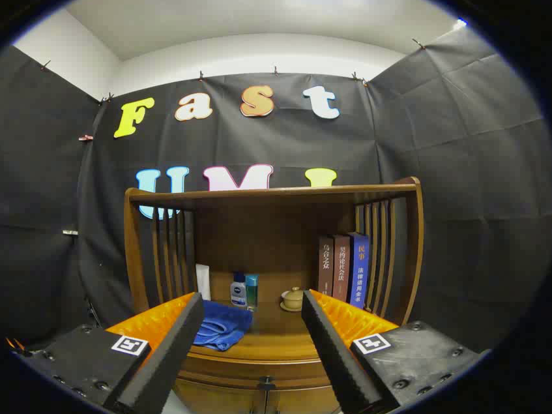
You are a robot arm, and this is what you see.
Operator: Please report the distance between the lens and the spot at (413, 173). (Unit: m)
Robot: 0.910
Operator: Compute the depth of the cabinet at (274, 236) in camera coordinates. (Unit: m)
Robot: 0.663
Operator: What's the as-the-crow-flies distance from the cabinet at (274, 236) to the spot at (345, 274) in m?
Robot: 0.267
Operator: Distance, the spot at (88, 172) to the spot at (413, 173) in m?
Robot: 1.846
